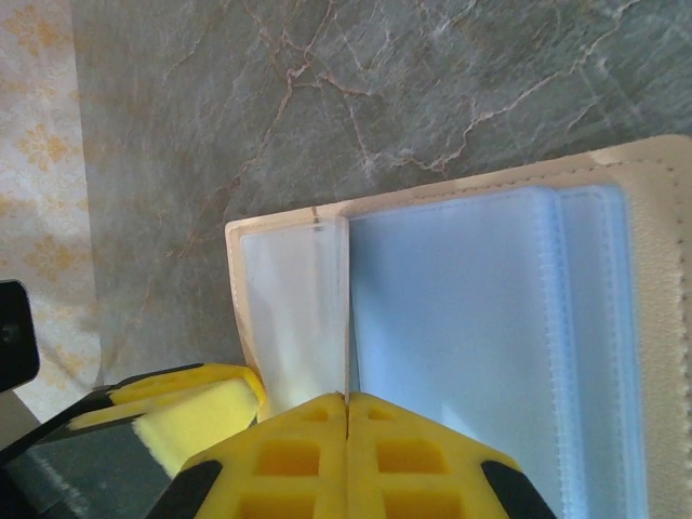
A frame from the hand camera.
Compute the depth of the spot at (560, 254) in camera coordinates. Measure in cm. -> 7.9
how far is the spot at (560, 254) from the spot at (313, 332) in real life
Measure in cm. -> 8.7
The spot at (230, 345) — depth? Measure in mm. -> 209
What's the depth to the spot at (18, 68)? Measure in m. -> 0.516
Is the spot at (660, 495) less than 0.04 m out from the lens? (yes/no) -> No
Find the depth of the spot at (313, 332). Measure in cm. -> 14.3
